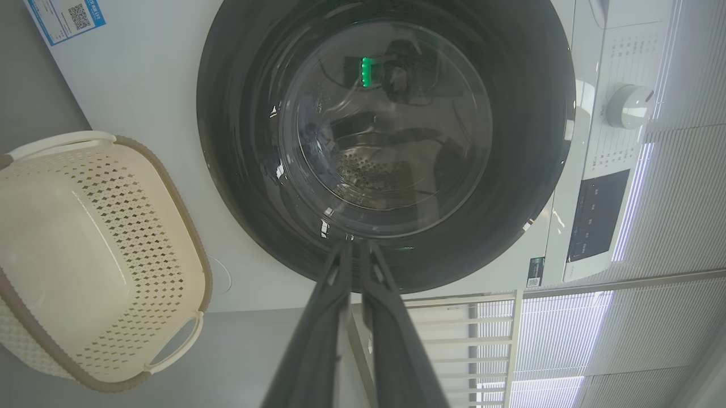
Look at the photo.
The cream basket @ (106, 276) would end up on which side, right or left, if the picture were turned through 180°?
right

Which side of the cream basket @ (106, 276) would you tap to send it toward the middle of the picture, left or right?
left

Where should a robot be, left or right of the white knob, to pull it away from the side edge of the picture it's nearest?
left

